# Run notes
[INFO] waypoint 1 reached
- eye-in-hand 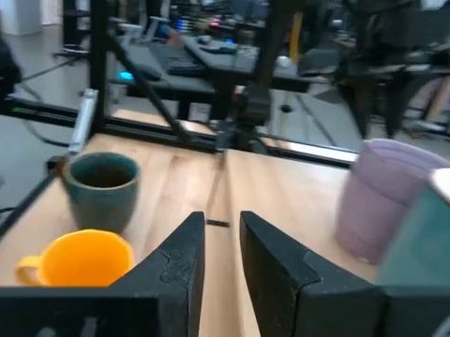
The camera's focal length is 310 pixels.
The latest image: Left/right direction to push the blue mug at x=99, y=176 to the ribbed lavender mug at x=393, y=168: right.
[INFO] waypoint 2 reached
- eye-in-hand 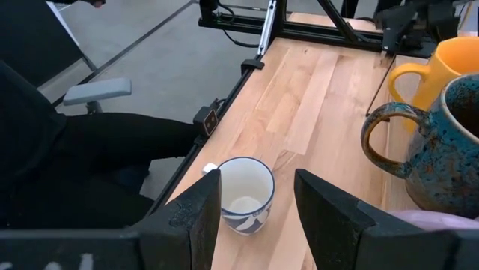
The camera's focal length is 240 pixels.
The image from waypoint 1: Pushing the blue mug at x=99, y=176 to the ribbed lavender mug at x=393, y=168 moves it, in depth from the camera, closer
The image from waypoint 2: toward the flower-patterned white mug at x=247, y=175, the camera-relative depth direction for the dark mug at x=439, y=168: farther
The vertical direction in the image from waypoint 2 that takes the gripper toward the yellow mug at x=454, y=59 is up.
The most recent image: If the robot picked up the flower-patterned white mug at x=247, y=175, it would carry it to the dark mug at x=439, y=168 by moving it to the right in the frame.
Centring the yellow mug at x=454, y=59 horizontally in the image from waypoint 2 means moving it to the left.
